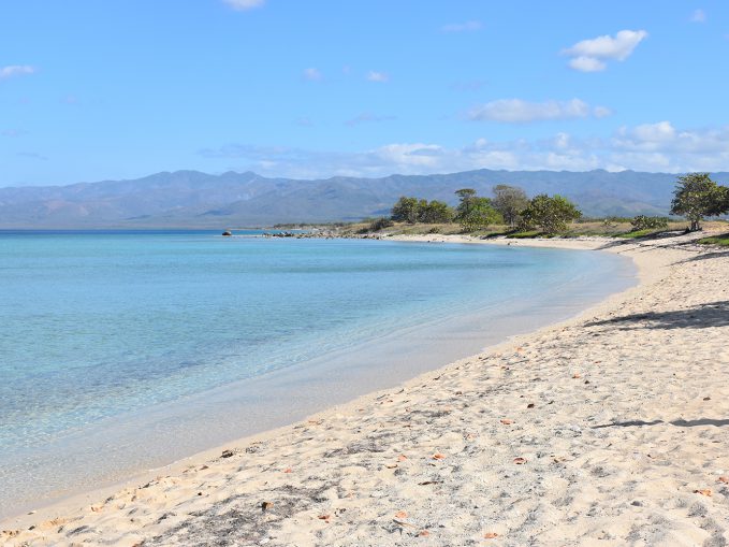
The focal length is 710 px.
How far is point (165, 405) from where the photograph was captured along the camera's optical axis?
14259 mm

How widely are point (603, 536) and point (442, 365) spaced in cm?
1095

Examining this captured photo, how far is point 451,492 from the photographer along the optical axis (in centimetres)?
776

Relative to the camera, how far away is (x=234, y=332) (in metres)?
24.8

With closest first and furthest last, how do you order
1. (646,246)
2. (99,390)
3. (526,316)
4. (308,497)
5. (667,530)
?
(667,530) < (308,497) < (99,390) < (526,316) < (646,246)

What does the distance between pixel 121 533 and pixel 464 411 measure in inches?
240

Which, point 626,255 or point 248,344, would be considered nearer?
point 248,344

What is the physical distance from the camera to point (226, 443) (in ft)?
37.8

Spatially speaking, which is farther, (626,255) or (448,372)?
(626,255)

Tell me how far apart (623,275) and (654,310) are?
77.1ft

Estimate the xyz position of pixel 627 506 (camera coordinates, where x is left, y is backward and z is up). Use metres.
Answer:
(-2.58, -7.00, -2.28)

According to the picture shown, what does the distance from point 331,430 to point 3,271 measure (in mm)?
63426

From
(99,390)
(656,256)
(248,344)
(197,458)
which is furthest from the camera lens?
(656,256)

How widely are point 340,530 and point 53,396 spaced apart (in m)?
10.7

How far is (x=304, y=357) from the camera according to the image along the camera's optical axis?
64.2 ft

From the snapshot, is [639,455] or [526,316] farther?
[526,316]

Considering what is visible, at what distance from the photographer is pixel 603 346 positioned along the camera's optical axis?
1693cm

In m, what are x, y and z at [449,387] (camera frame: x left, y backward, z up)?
(-1.68, -14.08, -2.26)

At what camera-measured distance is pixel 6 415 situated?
13.7 meters

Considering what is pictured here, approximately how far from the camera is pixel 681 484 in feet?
24.7

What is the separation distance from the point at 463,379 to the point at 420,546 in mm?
8522

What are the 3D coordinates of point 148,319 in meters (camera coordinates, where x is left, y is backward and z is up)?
(8.85, -28.89, -1.90)

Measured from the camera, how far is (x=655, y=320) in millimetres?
20608
